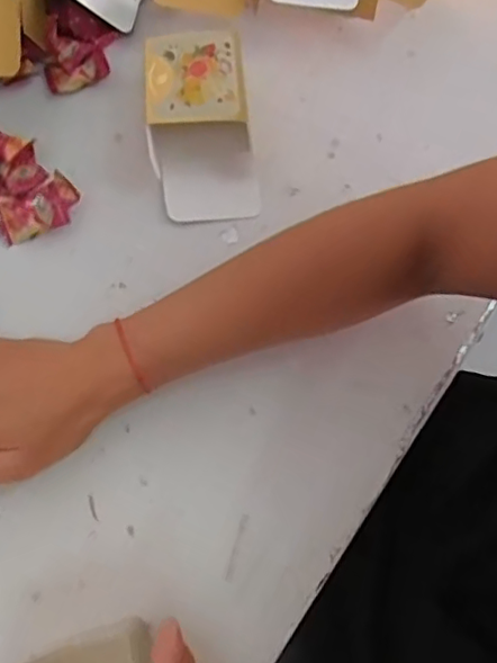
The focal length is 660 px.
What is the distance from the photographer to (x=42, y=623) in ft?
1.21

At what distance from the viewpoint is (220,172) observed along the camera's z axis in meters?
0.48

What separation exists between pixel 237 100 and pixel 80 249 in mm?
153

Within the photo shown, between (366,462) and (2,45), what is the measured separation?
371mm

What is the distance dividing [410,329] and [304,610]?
0.636 feet

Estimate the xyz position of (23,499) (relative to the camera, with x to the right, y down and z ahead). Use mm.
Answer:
(-139, 103, 400)

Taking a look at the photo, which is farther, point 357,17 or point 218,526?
point 357,17

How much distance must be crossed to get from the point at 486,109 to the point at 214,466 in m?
0.36

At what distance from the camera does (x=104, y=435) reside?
413 mm

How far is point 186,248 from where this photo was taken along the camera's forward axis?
46.7cm

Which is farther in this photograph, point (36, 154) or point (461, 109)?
point (461, 109)

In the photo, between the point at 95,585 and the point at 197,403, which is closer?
the point at 95,585

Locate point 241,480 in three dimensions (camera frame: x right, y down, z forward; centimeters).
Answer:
(-0.5, 9.2, 41.4)

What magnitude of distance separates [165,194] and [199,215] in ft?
0.09

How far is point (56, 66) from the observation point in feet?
1.66

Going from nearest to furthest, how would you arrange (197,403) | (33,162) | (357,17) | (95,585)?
(95,585)
(197,403)
(33,162)
(357,17)

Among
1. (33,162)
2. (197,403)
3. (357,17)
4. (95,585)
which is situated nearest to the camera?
(95,585)

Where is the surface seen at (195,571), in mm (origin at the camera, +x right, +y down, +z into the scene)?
(-32, 141, 393)

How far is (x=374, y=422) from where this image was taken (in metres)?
0.43

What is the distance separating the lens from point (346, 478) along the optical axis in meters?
0.42

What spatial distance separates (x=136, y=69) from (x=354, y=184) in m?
0.19

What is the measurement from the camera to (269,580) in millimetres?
395

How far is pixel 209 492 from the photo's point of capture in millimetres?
410
